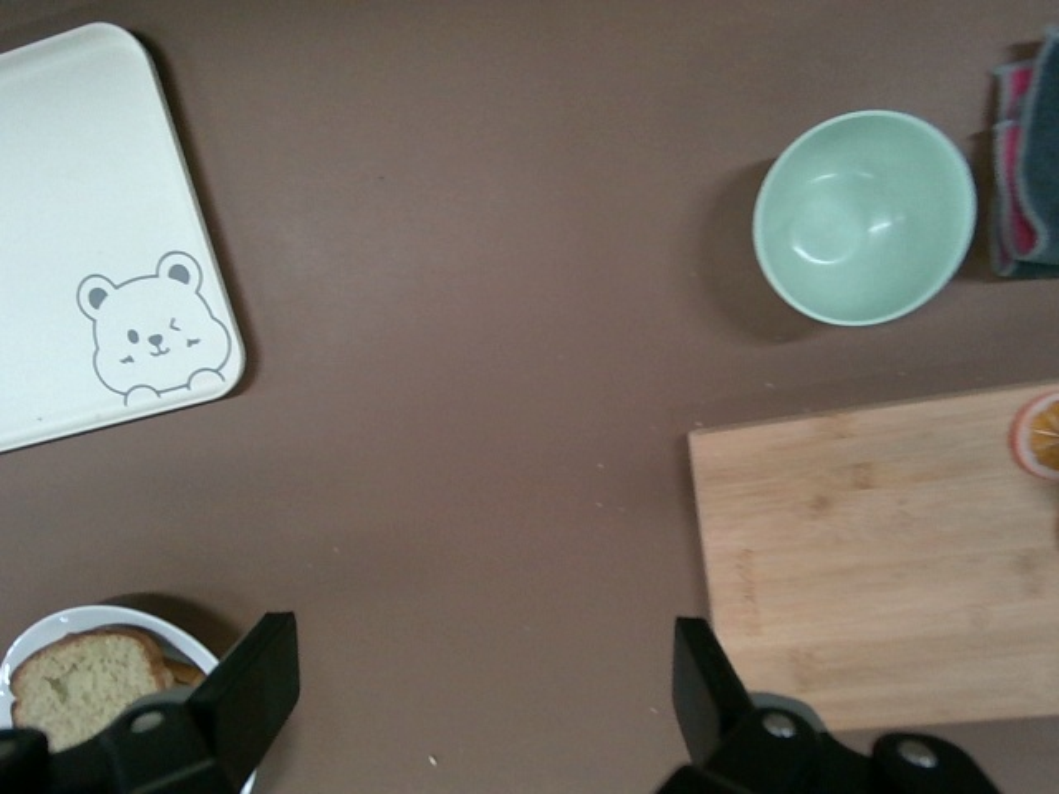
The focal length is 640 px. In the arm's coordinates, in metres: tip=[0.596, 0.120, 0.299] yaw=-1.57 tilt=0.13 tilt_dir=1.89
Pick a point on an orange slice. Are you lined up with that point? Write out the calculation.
Orange slice: pixel (1035, 429)
Where the gripper would land: (566, 417)
Error right in the picture ≈ 0.305 m
Error up in the picture ≈ -0.001 m
Picture right, in the arm's axes = (cos(yaw), sin(yaw)) = (cos(-1.57), sin(-1.57)) = (0.001, -1.000)
Picture up, in the arm's axes = (-sin(yaw), cos(yaw)) = (1.000, 0.001)
Move = error right × picture right + error up × picture up = 0.305 × (0.001, -1.000) + (-0.001) × (1.000, 0.001) = (-0.001, -0.305) m
Target = tip + move = (0.596, 0.120) + (-0.001, -0.305) = (0.595, -0.185) m
Length of the move = √((-0.001)² + (-0.305)²) = 0.305 m
Lined up (within 0.02 m)? 0.305 ≥ 0.02, so no
